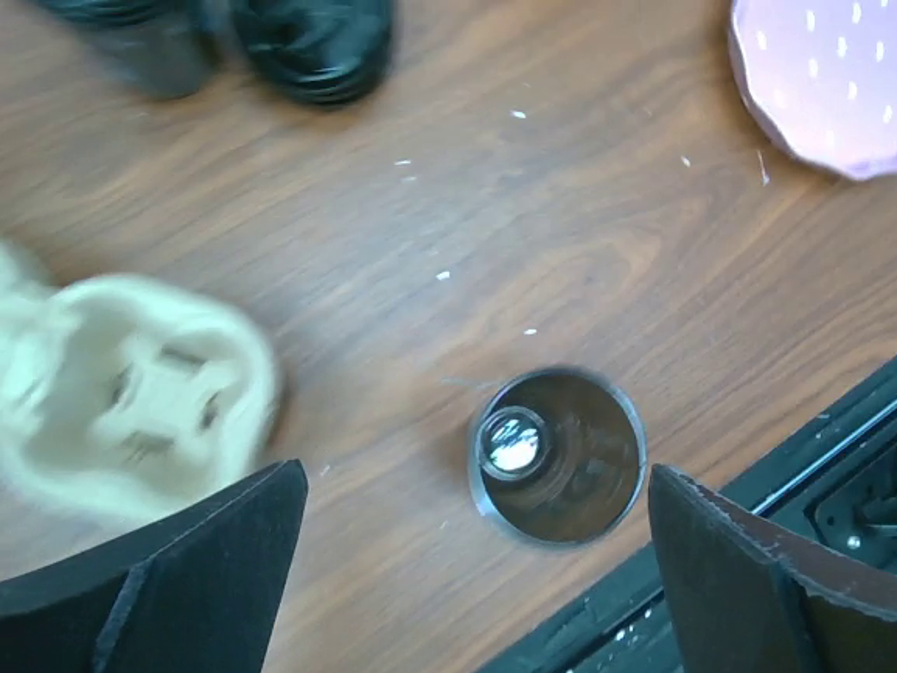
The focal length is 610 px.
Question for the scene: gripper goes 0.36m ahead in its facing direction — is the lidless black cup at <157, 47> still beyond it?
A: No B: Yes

A: No

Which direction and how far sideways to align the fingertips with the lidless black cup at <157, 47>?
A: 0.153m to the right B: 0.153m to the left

B: 0.153m to the left

